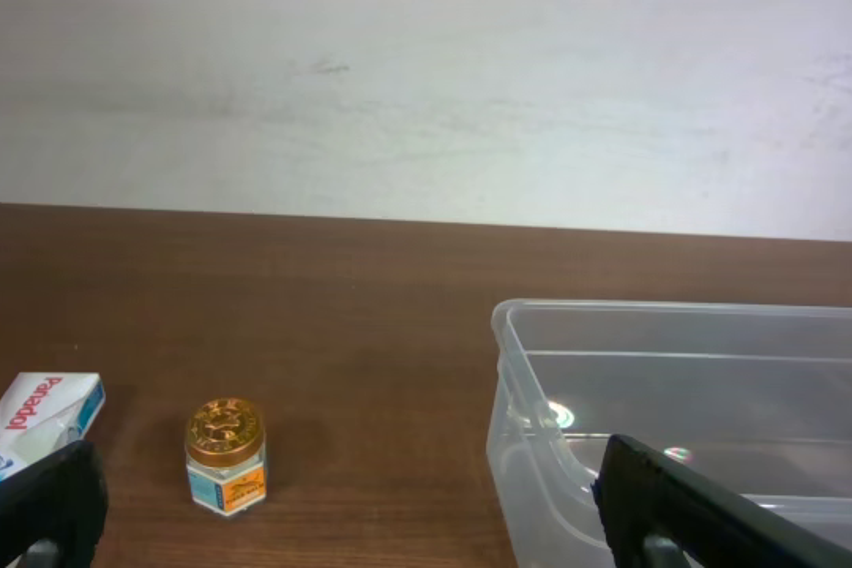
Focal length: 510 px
One statement says the gold lid is right of the image centre; another says it is left. Which should be rejected, the first or the second? Return JSON.
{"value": "the first"}
A stop to keep the gold lid from being dragged toward the gripper should go on which side of the gold lid, right or left, in the camera's view? Return JSON.
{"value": "right"}
